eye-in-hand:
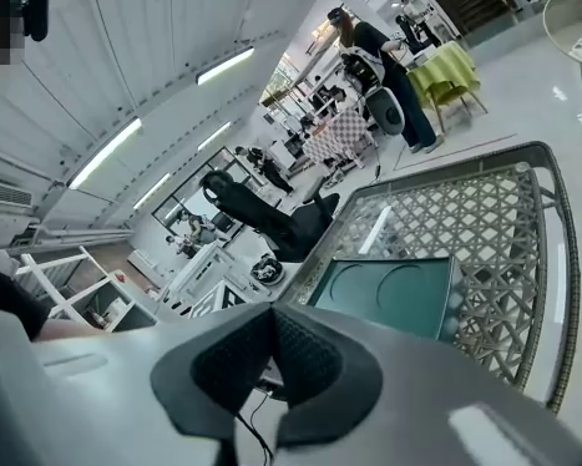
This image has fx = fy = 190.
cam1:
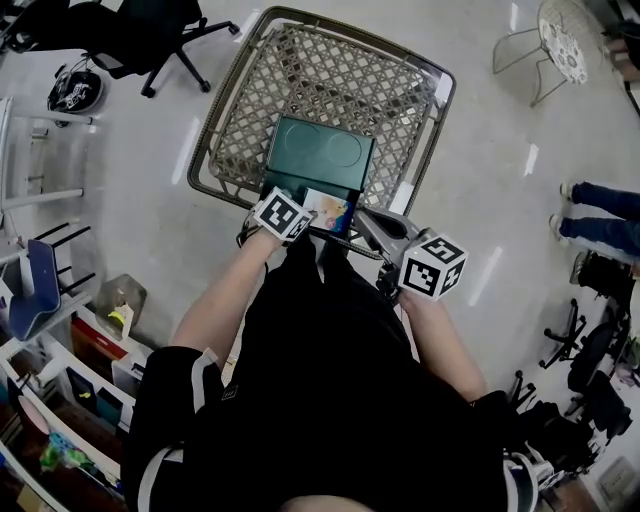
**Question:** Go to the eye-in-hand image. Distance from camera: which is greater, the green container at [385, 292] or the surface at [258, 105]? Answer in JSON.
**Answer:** {"answer": "surface at [258, 105]"}

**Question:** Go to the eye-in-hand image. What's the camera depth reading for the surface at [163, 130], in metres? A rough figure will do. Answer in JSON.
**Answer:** {"answer_m": 2.7}

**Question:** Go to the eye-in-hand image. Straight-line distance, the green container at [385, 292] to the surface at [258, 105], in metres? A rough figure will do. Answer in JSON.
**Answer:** {"answer_m": 5.5}

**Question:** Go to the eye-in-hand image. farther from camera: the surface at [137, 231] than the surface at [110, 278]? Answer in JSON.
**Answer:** {"answer": true}

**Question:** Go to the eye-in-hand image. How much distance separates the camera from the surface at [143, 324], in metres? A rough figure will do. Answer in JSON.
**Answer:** {"answer_m": 1.8}

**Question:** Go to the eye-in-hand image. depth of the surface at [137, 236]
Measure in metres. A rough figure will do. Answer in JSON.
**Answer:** {"answer_m": 3.7}

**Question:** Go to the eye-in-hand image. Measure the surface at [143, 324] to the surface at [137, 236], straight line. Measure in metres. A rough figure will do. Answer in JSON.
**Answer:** {"answer_m": 2.9}

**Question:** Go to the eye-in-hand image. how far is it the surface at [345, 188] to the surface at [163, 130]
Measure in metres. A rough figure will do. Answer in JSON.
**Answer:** {"answer_m": 3.4}

